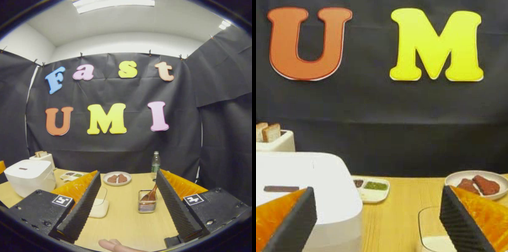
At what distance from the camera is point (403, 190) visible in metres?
0.77

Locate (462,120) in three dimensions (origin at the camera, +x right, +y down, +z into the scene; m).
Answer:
(0.272, -0.016, 0.894)

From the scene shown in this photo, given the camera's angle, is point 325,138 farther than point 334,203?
Yes

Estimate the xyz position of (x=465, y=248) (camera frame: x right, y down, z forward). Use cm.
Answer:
(3.6, 6.6, 10.8)

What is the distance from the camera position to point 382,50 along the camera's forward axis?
873mm

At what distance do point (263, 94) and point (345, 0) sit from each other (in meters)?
0.48

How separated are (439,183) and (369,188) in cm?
21.8

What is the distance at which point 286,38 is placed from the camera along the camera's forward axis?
33.93 inches

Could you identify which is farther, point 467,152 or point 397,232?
point 467,152

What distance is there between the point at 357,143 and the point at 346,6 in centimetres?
54.5

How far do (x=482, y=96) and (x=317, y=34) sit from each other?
0.63m

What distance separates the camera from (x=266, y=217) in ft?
0.37

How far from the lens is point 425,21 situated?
2.781 feet

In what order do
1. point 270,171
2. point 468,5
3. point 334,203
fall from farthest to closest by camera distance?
point 468,5 > point 270,171 > point 334,203

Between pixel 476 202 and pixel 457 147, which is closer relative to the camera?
pixel 476 202

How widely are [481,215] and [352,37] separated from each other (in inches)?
33.63

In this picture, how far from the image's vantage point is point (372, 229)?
22.00 inches

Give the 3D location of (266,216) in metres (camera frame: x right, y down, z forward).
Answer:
(-0.054, 0.051, 0.114)

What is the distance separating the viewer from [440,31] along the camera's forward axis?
0.85 meters

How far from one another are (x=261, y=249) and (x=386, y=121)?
2.730 feet

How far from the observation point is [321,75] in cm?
88.8

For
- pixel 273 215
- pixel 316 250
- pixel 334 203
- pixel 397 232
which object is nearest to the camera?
pixel 273 215

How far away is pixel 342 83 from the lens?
89.3 centimetres
